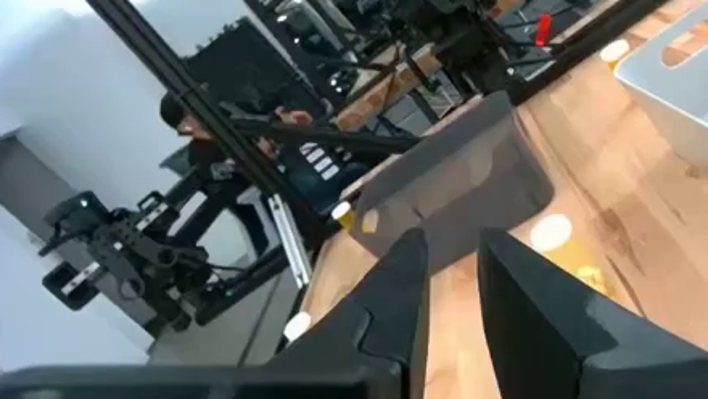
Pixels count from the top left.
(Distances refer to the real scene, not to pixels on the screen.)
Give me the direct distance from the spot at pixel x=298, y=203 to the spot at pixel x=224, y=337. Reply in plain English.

311.5 centimeters

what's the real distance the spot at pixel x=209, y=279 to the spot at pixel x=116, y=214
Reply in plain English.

Roughly 18.3 centimeters.

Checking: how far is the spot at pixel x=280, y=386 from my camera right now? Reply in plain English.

3.5 centimeters from the camera.

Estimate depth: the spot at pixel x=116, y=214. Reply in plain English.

The spot at pixel x=116, y=214 sits about 90.9 centimeters away.

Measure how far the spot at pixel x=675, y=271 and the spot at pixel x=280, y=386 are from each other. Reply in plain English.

About 32.9 centimeters apart.

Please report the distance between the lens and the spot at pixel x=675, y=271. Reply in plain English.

The depth is 29.7 centimeters.

